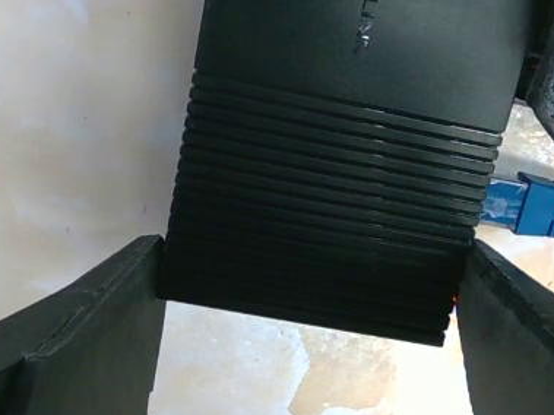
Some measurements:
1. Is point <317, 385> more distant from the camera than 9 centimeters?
yes
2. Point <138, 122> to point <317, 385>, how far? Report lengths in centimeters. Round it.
approx. 9 centimeters
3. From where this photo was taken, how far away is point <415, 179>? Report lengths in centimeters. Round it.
approx. 13 centimeters
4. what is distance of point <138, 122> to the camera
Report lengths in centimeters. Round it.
approx. 15 centimeters
